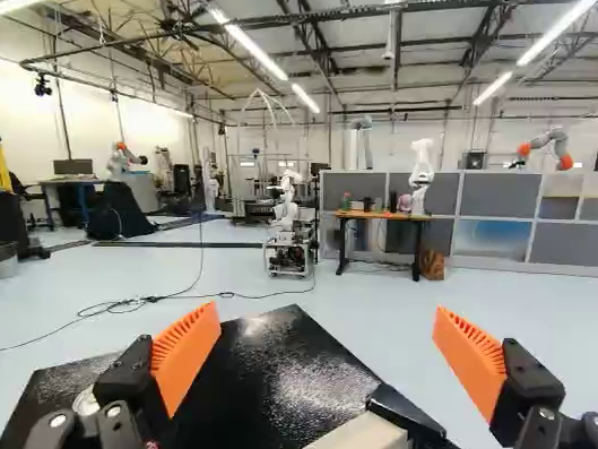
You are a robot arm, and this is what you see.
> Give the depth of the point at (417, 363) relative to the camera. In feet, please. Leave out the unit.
5.0
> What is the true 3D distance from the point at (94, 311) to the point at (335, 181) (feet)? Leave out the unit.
9.2
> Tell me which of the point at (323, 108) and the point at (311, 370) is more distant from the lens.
point at (323, 108)
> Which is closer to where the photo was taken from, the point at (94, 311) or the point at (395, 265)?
point at (94, 311)
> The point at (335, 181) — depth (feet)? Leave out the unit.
11.7
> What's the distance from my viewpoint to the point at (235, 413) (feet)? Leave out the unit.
1.1
